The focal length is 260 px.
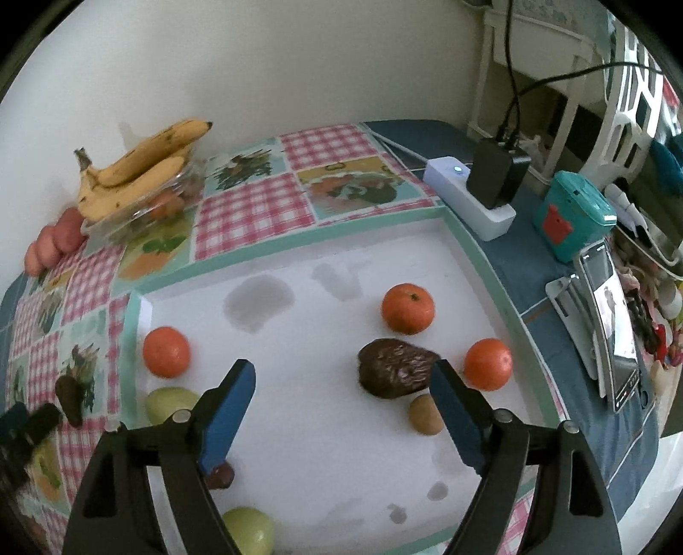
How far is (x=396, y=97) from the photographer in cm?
36.1

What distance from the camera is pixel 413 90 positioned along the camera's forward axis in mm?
354

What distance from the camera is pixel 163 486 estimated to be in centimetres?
12.3

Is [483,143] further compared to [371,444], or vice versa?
[483,143]

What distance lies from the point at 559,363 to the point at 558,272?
109 millimetres

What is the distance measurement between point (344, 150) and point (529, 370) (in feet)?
1.113

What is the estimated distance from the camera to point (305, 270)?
213mm

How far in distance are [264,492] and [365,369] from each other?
0.353 feet

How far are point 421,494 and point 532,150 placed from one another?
1.723 ft

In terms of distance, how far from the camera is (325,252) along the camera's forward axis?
0.713 feet

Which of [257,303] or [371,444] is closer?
[371,444]

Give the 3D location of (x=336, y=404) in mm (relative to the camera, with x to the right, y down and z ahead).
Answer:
(-2, 72, 160)

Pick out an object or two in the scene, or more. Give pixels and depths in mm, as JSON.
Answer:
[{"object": "wrinkled brown fruit", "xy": [395, 374], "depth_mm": 141}]

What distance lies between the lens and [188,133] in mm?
230

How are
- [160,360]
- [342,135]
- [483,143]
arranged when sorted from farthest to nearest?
[342,135] > [483,143] > [160,360]

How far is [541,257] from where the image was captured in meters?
0.224

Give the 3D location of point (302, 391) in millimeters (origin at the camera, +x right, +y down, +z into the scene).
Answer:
(-25, 65, 165)

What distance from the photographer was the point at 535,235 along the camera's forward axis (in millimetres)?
241
